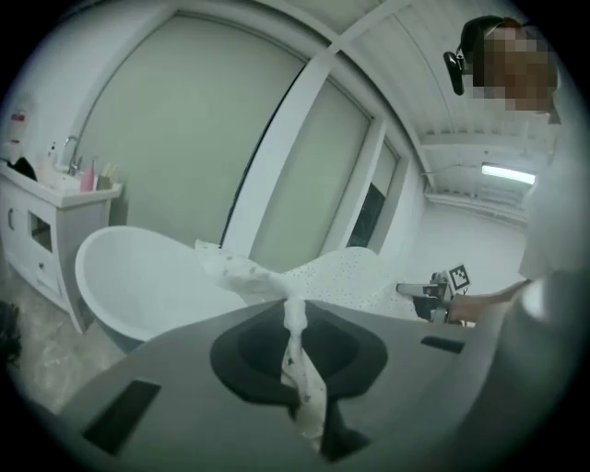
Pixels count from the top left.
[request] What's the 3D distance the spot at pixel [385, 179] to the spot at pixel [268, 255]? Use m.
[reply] 1.907 metres
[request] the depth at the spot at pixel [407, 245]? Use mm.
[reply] 2181 millimetres
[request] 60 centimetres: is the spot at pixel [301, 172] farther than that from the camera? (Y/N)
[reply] Y
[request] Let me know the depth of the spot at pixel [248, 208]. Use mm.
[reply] 922 millimetres
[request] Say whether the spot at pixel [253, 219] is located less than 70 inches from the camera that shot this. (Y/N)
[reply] Y
